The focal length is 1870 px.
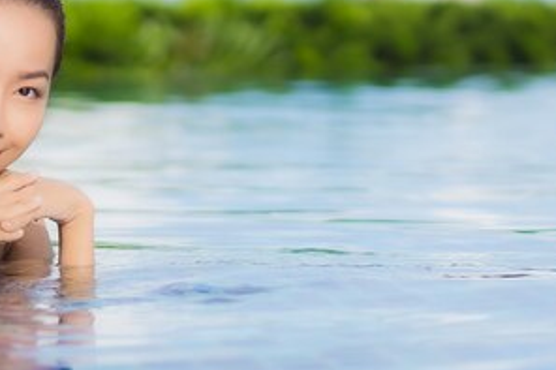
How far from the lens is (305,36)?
22.8m

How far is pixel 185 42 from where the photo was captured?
21585 mm

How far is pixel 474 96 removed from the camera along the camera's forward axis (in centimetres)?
1590

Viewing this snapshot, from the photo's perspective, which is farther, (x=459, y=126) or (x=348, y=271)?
(x=459, y=126)

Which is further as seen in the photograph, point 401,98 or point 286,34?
point 286,34

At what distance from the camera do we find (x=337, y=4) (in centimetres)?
2276

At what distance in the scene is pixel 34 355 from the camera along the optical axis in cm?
309

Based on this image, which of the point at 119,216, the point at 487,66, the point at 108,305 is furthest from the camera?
the point at 487,66

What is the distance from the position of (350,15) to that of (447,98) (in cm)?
734

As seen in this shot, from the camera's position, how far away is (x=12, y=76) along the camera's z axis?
3.63 meters

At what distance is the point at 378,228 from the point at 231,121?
6441 mm

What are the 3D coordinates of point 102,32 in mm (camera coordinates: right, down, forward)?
(-1919, -1662, 20394)

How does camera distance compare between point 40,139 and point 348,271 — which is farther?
point 40,139

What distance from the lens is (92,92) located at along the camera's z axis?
16.8 metres

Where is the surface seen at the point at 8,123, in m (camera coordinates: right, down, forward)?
(-0.52, -0.12, 3.62)

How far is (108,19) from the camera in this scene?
20315 millimetres

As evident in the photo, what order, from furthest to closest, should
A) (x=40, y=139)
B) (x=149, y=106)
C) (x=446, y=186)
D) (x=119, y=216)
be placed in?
(x=149, y=106) → (x=40, y=139) → (x=446, y=186) → (x=119, y=216)

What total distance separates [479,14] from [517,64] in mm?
1422

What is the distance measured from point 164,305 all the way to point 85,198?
367 millimetres

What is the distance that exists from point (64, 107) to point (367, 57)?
10159mm

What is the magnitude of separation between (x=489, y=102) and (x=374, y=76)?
6550 millimetres

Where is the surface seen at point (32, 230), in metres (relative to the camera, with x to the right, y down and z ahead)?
(-0.58, 0.11, 4.43)

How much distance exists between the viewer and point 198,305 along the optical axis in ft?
12.5
